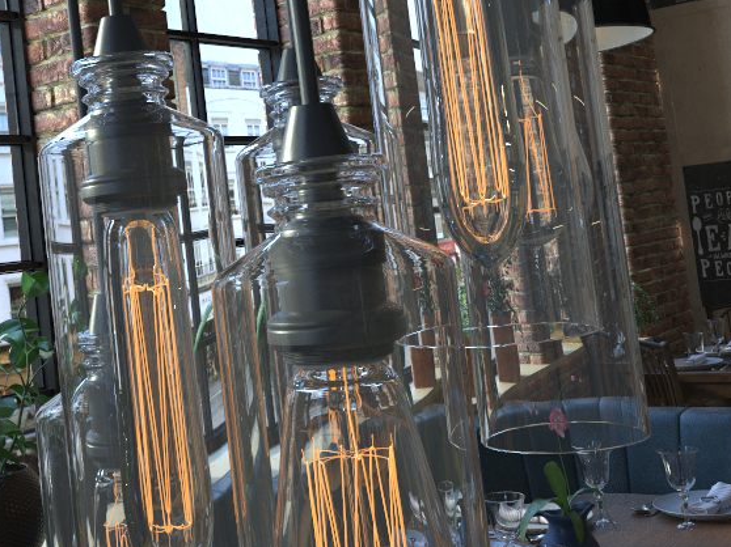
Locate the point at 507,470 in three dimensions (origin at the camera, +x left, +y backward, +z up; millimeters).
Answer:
(-441, -3897, -621)

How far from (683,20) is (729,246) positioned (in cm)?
124

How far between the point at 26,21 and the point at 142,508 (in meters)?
2.79

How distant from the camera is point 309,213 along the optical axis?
1.19 ft

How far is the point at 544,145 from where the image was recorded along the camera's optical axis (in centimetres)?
45

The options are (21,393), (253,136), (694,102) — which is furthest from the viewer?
(694,102)

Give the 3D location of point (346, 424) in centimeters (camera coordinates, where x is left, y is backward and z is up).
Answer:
(1, -34, -4)

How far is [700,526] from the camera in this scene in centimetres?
315

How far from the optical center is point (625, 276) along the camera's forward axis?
22.5 inches

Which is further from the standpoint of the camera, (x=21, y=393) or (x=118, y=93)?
(x=21, y=393)

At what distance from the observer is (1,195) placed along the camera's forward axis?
9.69ft

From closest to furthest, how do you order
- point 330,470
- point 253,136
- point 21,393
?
point 330,470 < point 21,393 < point 253,136

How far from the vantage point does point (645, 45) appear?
6.53 m

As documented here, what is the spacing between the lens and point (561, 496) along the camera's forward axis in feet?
8.97

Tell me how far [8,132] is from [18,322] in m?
0.64

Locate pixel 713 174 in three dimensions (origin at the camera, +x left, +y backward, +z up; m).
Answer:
(-1.84, -6.57, 0.55)

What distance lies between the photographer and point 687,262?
6677mm

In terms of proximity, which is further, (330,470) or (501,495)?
(501,495)

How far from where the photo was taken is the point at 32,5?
2978 millimetres

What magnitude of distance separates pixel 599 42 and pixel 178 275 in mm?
2615

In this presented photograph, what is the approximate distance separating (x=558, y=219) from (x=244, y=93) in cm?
353

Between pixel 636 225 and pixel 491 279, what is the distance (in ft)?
19.1

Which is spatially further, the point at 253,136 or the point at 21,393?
the point at 253,136
